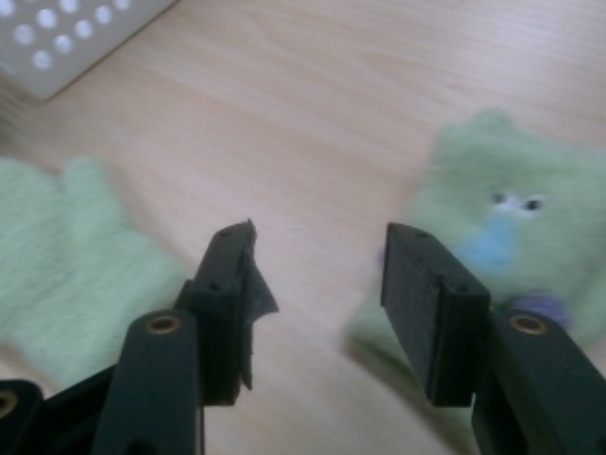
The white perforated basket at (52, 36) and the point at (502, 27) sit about twenty-four centimetres from each other.
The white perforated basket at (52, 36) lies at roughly twenty-one centimetres from the camera.
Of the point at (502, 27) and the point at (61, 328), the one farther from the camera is the point at (502, 27).
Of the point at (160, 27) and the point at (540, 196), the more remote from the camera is the point at (160, 27).
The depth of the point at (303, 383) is fourteen centimetres.
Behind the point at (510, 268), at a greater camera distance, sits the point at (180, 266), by three centimetres.
